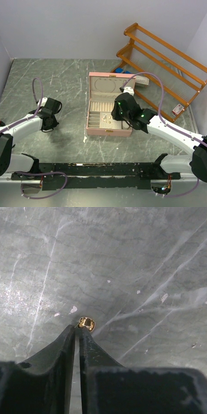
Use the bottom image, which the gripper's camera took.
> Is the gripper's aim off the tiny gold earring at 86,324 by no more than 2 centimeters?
Yes.
